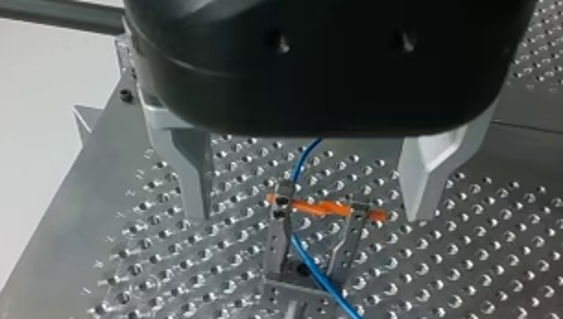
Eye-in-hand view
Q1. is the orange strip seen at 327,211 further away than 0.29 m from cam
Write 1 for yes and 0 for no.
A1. 0

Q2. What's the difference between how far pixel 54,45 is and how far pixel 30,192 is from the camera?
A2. roughly 0.34 m

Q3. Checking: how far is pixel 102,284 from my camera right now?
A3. roughly 0.34 m

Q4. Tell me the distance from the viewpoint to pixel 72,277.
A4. roughly 0.34 m

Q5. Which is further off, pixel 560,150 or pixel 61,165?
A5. pixel 61,165

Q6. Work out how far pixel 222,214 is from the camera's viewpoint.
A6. roughly 0.38 m

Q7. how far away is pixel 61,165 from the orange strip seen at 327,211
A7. roughly 1.26 m

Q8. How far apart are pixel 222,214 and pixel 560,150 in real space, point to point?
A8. roughly 0.28 m

